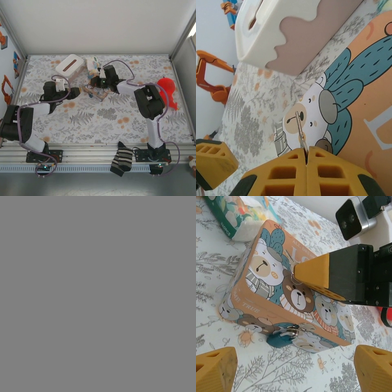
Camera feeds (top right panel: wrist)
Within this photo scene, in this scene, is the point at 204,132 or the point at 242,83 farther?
the point at 204,132

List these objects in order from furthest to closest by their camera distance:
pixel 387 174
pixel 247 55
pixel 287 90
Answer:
pixel 287 90, pixel 247 55, pixel 387 174

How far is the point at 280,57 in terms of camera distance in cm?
20.9

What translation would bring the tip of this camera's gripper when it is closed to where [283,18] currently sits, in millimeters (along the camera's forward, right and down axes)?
(77, -18, -118)

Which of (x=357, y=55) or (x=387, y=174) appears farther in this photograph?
(x=357, y=55)

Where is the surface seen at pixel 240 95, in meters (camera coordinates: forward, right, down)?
(0.448, -0.144, -0.007)

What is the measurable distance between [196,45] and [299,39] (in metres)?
0.465

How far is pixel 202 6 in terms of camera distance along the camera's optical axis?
51.0 cm

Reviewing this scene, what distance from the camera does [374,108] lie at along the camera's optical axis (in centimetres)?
7.4

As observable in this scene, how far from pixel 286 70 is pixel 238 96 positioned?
0.274 meters

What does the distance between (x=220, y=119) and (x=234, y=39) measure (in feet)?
0.975

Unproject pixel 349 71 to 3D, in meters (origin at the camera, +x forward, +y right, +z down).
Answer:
(0.091, 0.032, -0.015)

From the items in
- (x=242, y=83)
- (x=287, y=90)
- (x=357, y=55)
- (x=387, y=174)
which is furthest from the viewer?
(x=242, y=83)

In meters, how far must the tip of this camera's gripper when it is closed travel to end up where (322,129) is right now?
0.019

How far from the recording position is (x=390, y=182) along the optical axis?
0.065m

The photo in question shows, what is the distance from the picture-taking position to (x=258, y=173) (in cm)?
6.7

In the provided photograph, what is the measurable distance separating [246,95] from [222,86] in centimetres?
22.8

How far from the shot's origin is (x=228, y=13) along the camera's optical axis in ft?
1.805

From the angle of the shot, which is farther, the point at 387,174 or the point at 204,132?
the point at 204,132

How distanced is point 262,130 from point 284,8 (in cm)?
22.4

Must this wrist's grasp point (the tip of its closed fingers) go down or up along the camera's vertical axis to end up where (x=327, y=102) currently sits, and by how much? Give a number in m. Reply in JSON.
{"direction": "up", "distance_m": 0.032}

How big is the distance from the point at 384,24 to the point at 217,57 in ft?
1.916

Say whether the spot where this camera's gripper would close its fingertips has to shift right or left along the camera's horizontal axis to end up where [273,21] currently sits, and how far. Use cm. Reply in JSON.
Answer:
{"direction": "left", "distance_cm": 2.9}

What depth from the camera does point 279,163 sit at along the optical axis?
74mm

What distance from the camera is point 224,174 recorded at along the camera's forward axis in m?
0.182

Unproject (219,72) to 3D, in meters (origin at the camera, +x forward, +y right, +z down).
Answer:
(0.580, -0.258, -0.088)

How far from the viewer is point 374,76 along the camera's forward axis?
0.077m
